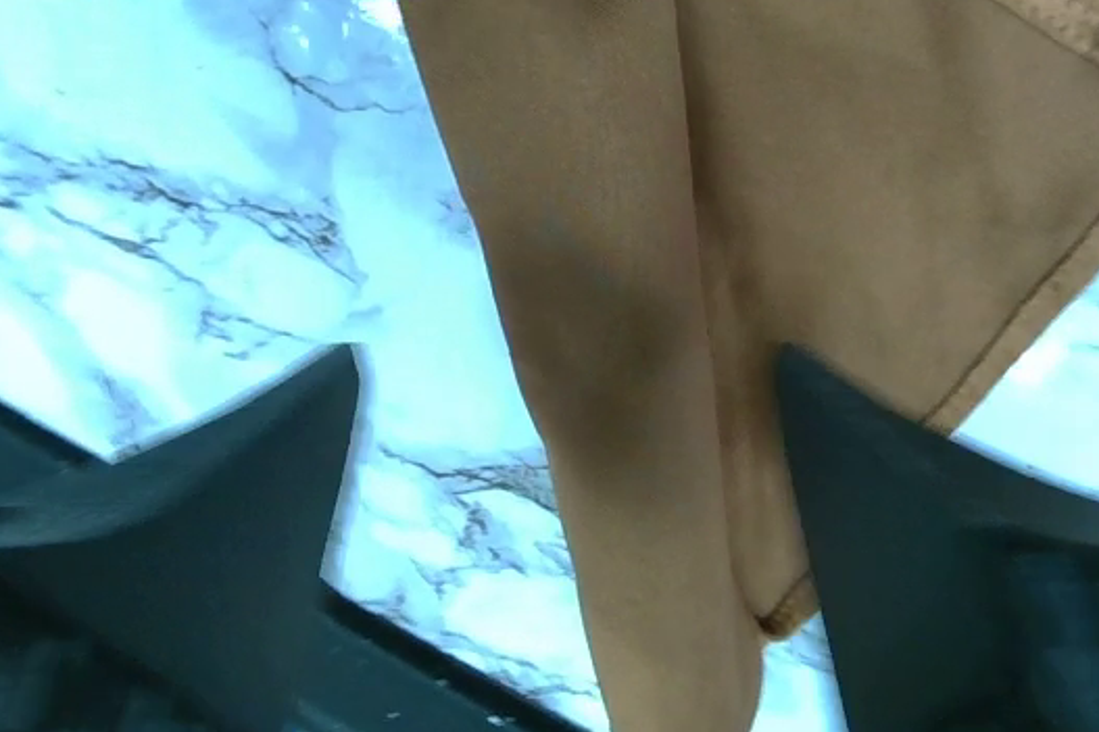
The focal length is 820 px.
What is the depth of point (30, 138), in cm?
21.6
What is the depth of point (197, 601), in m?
0.087
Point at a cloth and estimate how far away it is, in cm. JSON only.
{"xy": [766, 94], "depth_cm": 17.4}
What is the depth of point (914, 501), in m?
0.082
